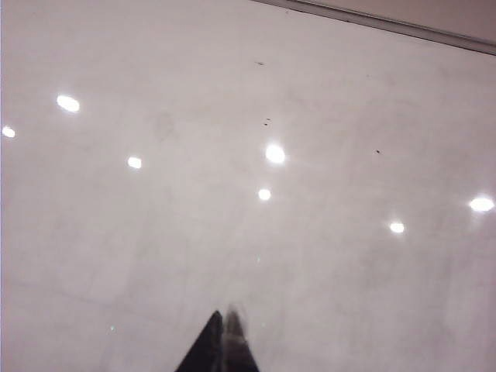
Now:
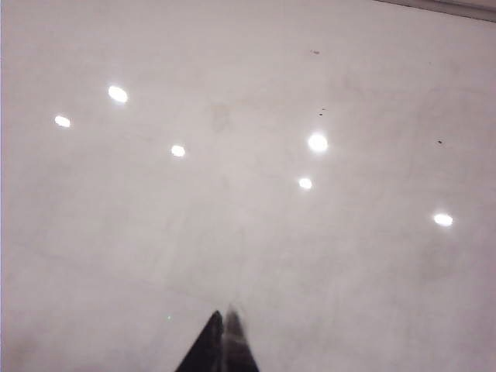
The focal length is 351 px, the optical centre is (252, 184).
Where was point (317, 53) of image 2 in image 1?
[261, 64]
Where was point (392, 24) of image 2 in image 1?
[333, 39]
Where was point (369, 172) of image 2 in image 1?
[313, 181]
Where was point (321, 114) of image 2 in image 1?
[266, 124]
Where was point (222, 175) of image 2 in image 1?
[167, 186]
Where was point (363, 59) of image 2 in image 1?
[306, 72]
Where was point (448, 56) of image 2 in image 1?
[384, 70]
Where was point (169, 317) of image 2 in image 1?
[110, 336]
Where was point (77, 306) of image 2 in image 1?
[9, 329]
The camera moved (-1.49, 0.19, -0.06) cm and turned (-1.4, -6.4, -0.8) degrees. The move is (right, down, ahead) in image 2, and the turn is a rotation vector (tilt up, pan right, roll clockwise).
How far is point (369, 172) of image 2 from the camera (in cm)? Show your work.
Same point in image 1: (313, 181)
Lens distortion: small
With the camera's turn undone = (313, 181) rotated by (1.4, 6.4, 0.8) degrees = (355, 173)
Shift in x = 355 − 369 = -14 px
Pixels from centre = 355 − 252 = 103 px
Depth = (focal length × move right − pixels from centre × move ahead) / shift = (351 × (-1.49) − 103 × (-0.06)) / (-14) = (-522.99 − (-6.18)) / (-14) = -516.81 / (-14) = 36.9 cm
